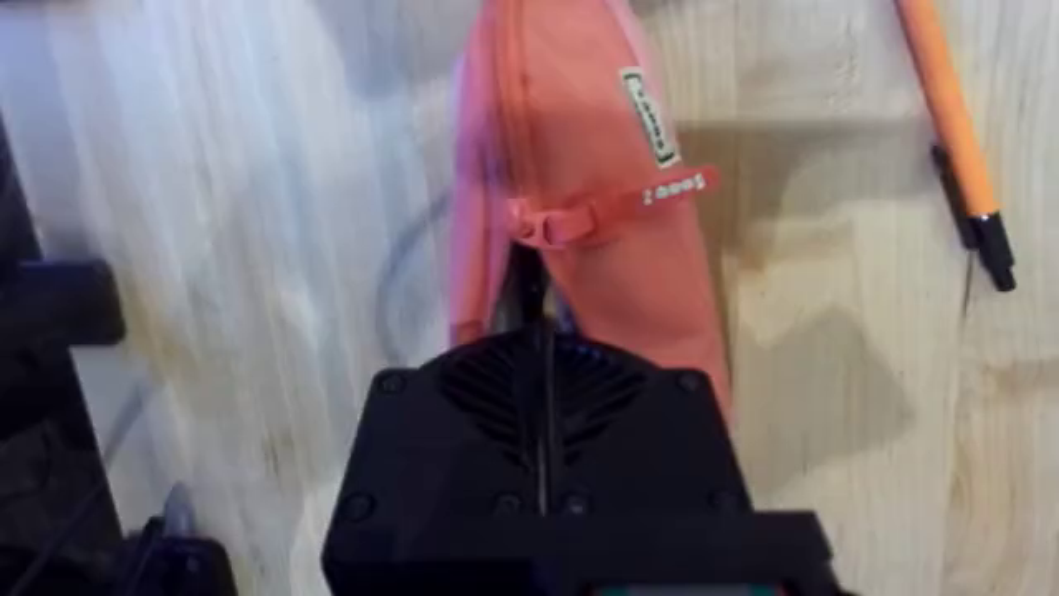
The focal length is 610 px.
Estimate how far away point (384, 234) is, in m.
0.288
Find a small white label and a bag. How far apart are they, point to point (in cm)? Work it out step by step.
Small white label: pixel (664, 146), depth ≈ 21.5 cm
Bag: pixel (579, 187), depth ≈ 18.8 cm
Gap in the image plane ≈ 3.7 cm
Depth gap = 21.5 - 18.8 = 2.7 cm
Distance = √(gap in the image plane² + depth gap²) = √(3.7² + 2.7²) = 4.6 cm
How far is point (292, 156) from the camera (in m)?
0.285
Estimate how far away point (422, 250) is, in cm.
28.6
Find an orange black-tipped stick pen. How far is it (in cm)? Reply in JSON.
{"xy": [962, 151], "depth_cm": 22.9}
